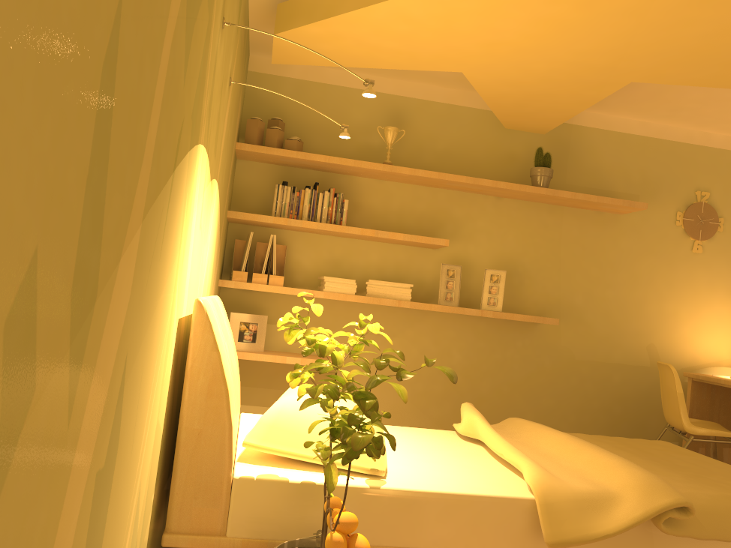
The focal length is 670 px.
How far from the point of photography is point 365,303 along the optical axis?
425cm

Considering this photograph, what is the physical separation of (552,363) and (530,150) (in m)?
1.43

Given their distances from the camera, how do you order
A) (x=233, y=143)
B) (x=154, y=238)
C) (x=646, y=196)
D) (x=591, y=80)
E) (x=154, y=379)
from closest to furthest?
(x=154, y=238) < (x=154, y=379) < (x=591, y=80) < (x=233, y=143) < (x=646, y=196)

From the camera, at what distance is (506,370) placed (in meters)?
4.39

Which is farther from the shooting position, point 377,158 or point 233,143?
point 377,158

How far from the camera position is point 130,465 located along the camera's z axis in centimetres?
136

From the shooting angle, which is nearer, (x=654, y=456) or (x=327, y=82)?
(x=654, y=456)

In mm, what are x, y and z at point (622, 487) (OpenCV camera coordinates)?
(832, 693, 2164)

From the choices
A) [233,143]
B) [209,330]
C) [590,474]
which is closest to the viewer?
[209,330]

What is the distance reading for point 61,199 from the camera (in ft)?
2.25

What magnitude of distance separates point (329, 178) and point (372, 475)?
2.45 meters

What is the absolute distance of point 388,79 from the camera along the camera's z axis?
431 centimetres

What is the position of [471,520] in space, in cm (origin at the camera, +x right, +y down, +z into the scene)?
(33, 76, 207)

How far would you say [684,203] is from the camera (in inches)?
182

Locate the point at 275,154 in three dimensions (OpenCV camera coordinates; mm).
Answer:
(-528, -697, 3878)

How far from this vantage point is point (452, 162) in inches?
172

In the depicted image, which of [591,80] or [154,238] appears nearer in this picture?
[154,238]

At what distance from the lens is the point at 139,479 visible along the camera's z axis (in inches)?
60.4

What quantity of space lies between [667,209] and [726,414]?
1.43 metres

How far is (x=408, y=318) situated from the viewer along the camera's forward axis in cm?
429

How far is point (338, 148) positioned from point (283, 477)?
265 cm

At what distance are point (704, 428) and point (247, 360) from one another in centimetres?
269

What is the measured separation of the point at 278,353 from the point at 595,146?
100 inches
